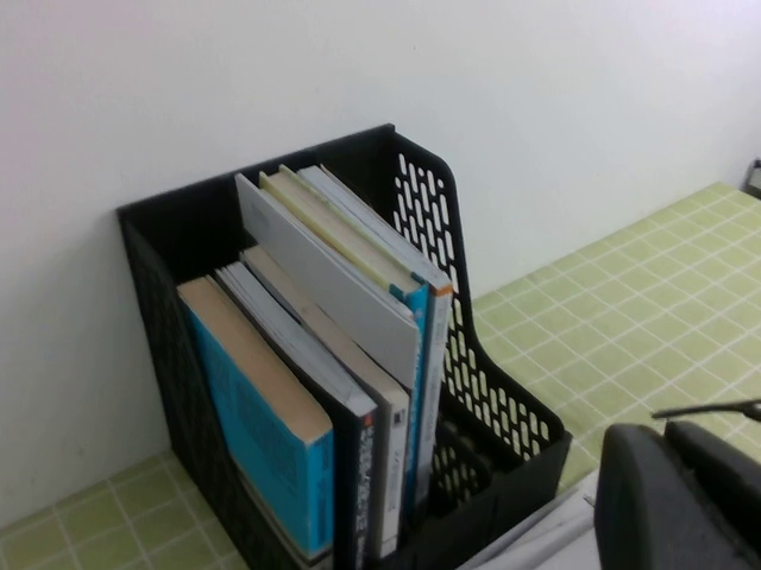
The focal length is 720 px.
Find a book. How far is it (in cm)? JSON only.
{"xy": [276, 426], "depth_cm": 41.5}
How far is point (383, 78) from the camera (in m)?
0.60
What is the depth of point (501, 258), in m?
0.85
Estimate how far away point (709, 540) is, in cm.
7.9
